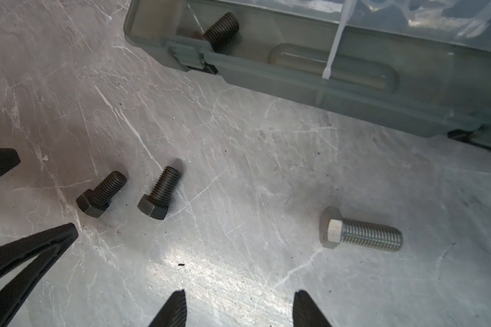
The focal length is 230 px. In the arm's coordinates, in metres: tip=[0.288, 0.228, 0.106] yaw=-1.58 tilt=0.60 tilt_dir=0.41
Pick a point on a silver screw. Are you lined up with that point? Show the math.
Silver screw: pixel (338, 229)
Going straight down, the gripper lands at: (267, 247)
Offset right in the image ~ 0.050 m
Offset up in the image ~ 0.019 m
Image right, in the arm's axes = (cos(yaw), sin(yaw)) = (cos(-1.58), sin(-1.58)) = (-0.009, -1.000)
Image up, in the arm's axes = (-sin(yaw), cos(yaw)) = (1.000, -0.009)
Move = offset right * image right + offset up * image up = 0.050 * (-0.009, -1.000) + 0.019 * (1.000, -0.009) = (0.019, -0.050) m
Target = tip + move = (0.288, 0.228) + (0.019, -0.050) = (0.307, 0.178) m
Length of the move = sqrt(0.019**2 + (-0.050)**2) = 0.053 m
Lined up (within 0.02 m)? 0.053 >= 0.02, so no
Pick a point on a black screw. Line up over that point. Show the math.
Black screw: pixel (220, 33)
Going straight down, the gripper lands at: (267, 247)
Offset right in the image ~ -0.032 m
Offset up in the image ~ 0.160 m
Image right, in the arm's axes = (cos(yaw), sin(yaw)) = (cos(-1.58), sin(-1.58)) = (-0.009, -1.000)
Image up, in the arm's axes = (-sin(yaw), cos(yaw)) = (1.000, -0.009)
Move = offset right * image right + offset up * image up = -0.032 * (-0.009, -1.000) + 0.160 * (1.000, -0.009) = (0.160, 0.031) m
Target = tip + move = (0.288, 0.228) + (0.160, 0.031) = (0.448, 0.259) m
Length of the move = sqrt(0.160**2 + 0.031**2) = 0.163 m
Already lined up (within 0.02 m)? 0.163 >= 0.02, so no
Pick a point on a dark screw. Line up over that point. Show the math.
Dark screw: pixel (93, 201)
Going straight down, the gripper lands at: (267, 247)
Offset right in the image ~ -0.153 m
Offset up in the image ~ 0.035 m
Image right, in the arm's axes = (cos(yaw), sin(yaw)) = (cos(-1.58), sin(-1.58)) = (-0.009, -1.000)
Image up, in the arm's axes = (-sin(yaw), cos(yaw)) = (1.000, -0.009)
Move = offset right * image right + offset up * image up = -0.153 * (-0.009, -1.000) + 0.035 * (1.000, -0.009) = (0.036, 0.153) m
Target = tip + move = (0.288, 0.228) + (0.036, 0.153) = (0.324, 0.381) m
Length of the move = sqrt(0.036**2 + 0.153**2) = 0.157 m
Already lined up (within 0.02 m)? 0.157 >= 0.02, so no
